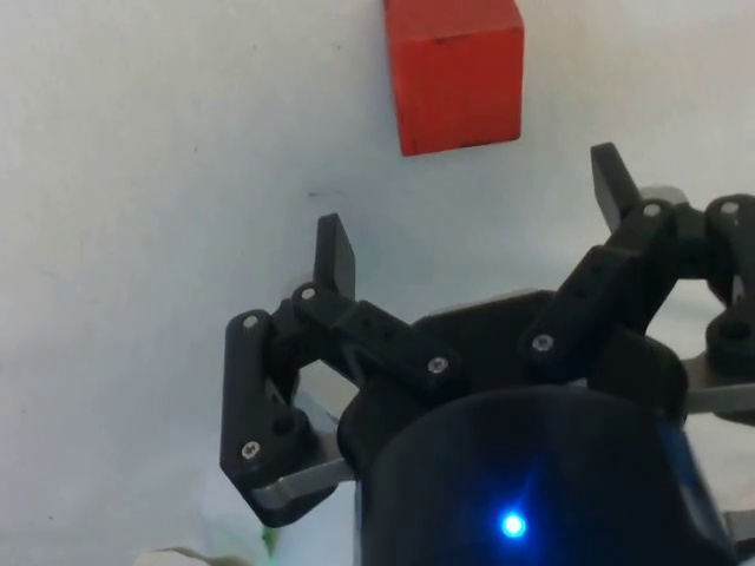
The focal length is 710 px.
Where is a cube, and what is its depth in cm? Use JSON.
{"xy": [454, 73], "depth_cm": 26.8}
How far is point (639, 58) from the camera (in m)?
0.326
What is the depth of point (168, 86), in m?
0.317
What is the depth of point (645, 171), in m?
0.372
